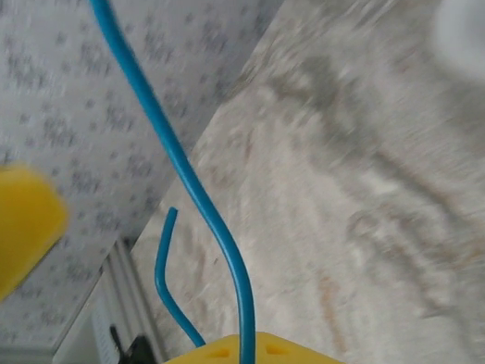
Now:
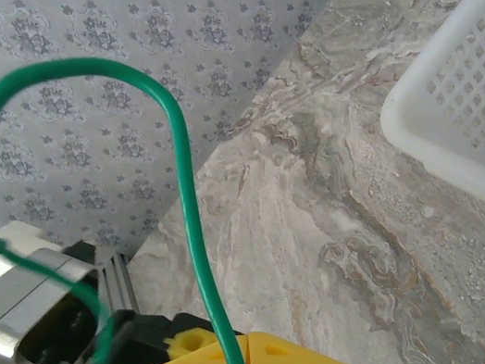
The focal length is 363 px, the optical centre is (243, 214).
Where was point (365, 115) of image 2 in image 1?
[395, 48]
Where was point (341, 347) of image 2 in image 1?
[386, 339]
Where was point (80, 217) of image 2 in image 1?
[75, 202]
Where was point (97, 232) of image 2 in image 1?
[95, 217]
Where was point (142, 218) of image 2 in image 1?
[142, 197]
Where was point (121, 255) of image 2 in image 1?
[124, 240]
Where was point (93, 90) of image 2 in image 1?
[67, 55]
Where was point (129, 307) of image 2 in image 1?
[137, 296]
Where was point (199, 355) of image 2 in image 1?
on the gripper
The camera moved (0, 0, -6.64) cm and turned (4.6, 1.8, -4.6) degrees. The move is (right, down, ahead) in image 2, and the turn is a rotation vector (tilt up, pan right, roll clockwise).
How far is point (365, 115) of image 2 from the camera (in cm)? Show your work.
Match in image 1: (395, 48)
Lens distortion: small
Without the rotation = (395, 48) rotated by (-4.6, -1.8, 4.6) degrees = (388, 95)
Parallax in x = 388 - 365 = 23 px
Pixels from centre = 388 - 243 = 145 px
Depth = (focal length * move right - pixels from centre * move ahead) / parallax = (363 * 0 - 145 * (-6.64)) / 23 = (0 - (-962.8)) / 23 = 962.8 / 23 = 41.9 cm
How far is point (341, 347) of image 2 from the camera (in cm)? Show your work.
Match in image 1: (386, 339)
Lens distortion: small
Without the rotation = (386, 339) rotated by (-4.6, -1.8, 4.6) degrees = (366, 382)
Parallax in y = 382 - 347 = 35 px
Pixels from centre = 382 - 214 = 168 px
Depth = (focal length * move down - pixels from centre * move ahead) / parallax = (363 * 0 - 168 * (-6.64)) / 35 = (0 - (-1115.52)) / 35 = 1115.52 / 35 = 31.9 cm
